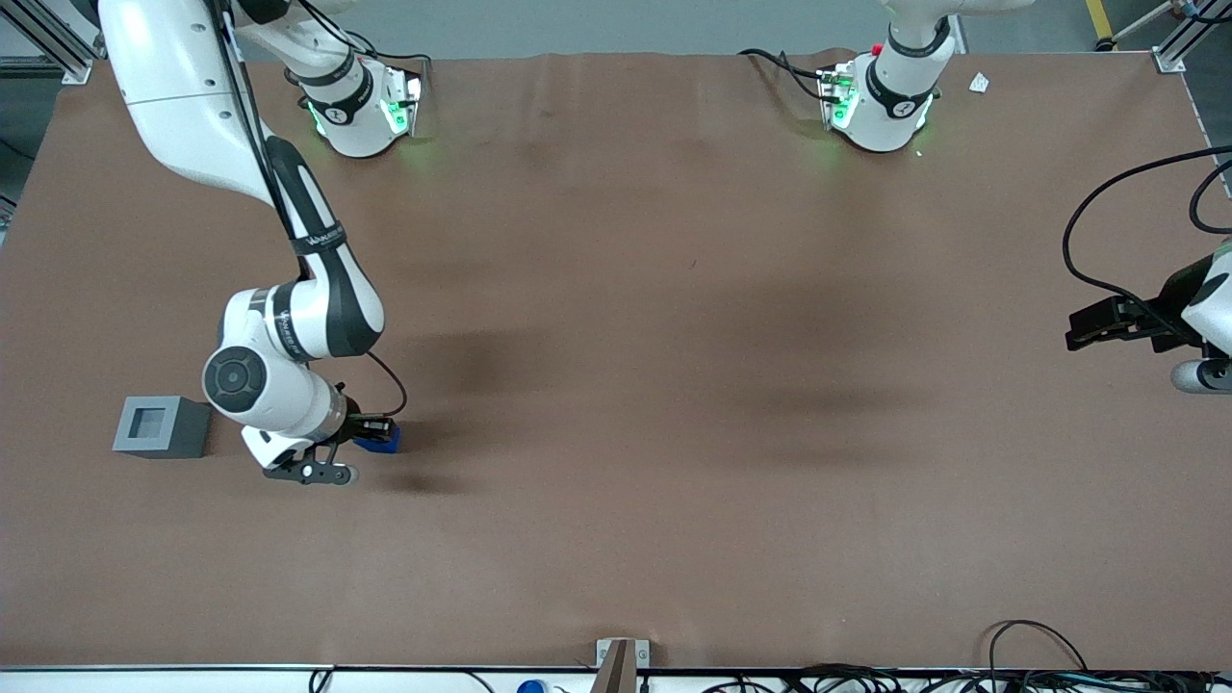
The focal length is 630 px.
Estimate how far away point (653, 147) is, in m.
1.285
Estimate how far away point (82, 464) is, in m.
1.081
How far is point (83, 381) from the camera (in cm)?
112.8
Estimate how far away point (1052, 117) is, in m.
1.304
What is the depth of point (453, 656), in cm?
96.8
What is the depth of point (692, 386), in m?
1.112
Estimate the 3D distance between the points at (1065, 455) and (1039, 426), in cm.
5.8
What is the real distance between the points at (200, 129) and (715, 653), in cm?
94.6
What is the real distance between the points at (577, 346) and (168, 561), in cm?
75.0
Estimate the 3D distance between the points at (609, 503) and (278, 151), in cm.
69.1
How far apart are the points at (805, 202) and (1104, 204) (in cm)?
57.5
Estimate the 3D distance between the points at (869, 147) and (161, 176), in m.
1.430
